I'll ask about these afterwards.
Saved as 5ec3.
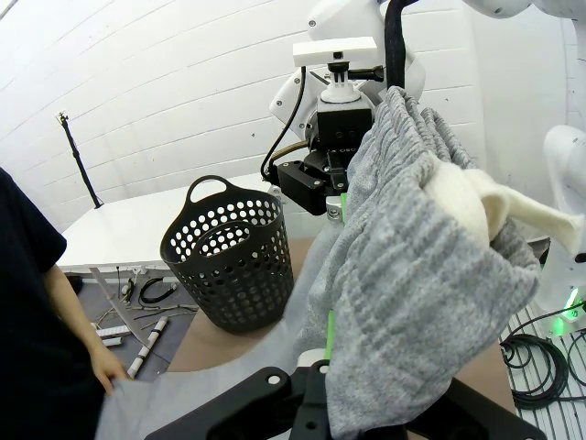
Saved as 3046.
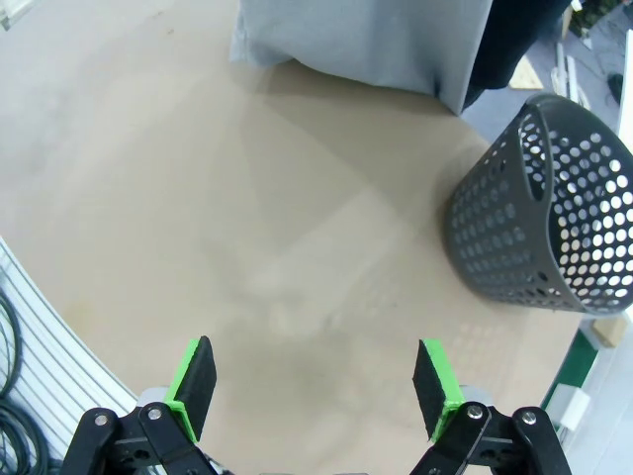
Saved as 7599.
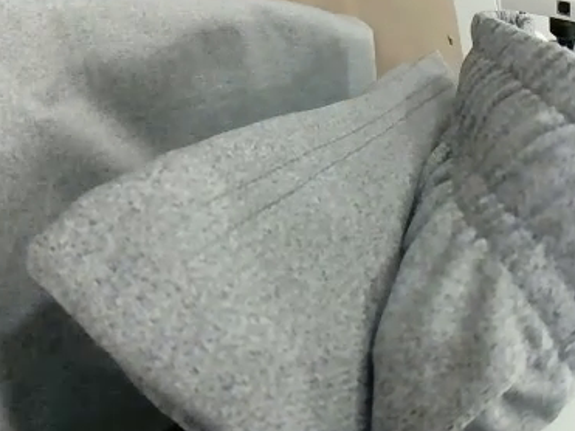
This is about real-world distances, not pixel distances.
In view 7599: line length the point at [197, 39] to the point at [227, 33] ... 1.9 cm.
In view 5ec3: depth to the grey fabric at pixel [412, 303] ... 6.6 cm.
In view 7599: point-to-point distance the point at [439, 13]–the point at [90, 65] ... 52.4 cm.
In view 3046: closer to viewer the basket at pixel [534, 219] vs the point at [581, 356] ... The basket at pixel [534, 219].
